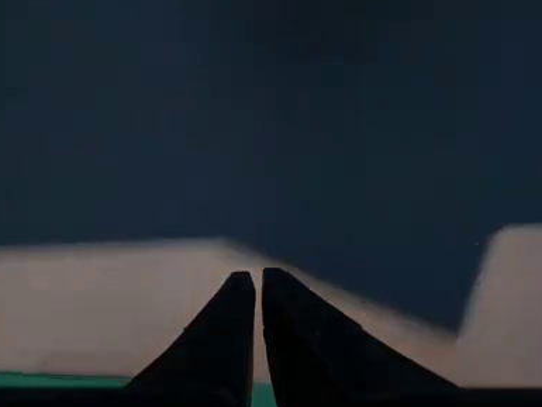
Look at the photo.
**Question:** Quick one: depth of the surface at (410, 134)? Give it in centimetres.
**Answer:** 17.8 centimeters

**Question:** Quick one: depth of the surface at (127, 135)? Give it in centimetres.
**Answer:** 18.0 centimeters

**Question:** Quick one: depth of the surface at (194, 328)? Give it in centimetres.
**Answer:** 7.1 centimeters

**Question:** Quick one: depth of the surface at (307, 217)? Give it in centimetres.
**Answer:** 17.2 centimeters

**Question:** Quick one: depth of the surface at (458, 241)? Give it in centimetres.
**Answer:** 17.0 centimeters

